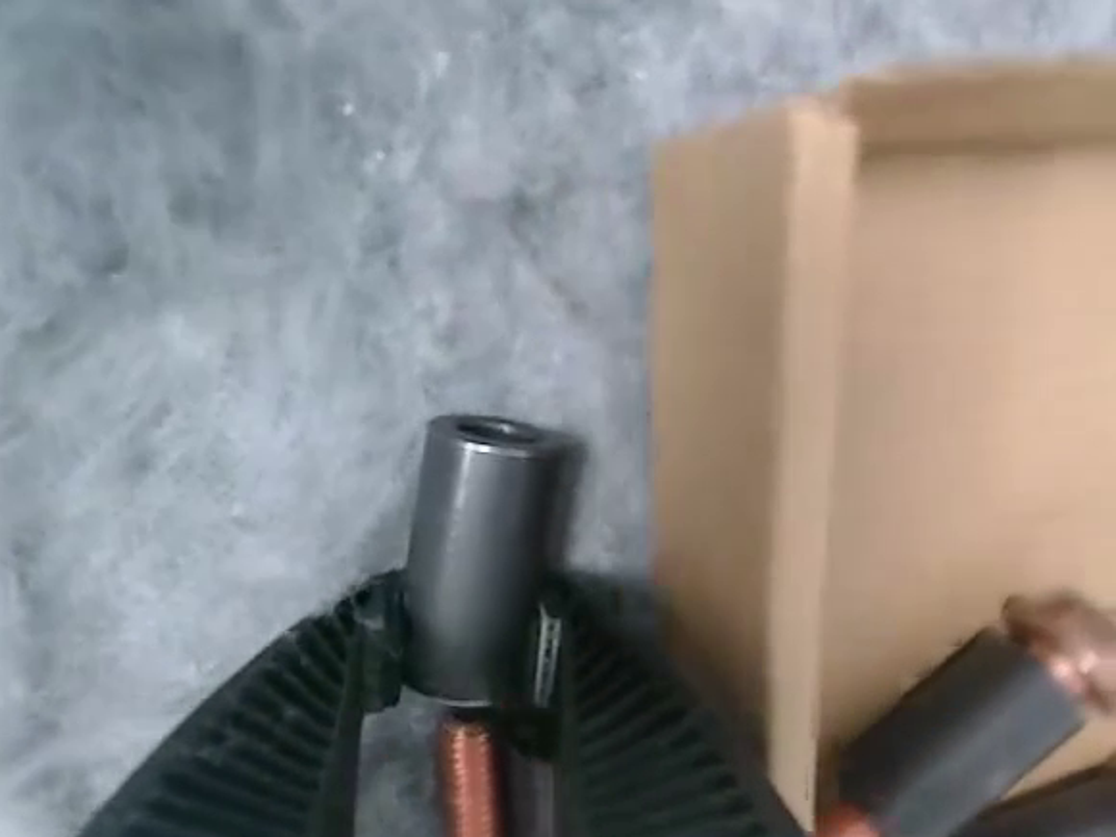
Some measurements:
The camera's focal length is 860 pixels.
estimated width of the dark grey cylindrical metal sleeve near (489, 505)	1.9 centimetres
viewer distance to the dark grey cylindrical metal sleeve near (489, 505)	11.0 centimetres
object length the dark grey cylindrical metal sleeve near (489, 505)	3.9 centimetres
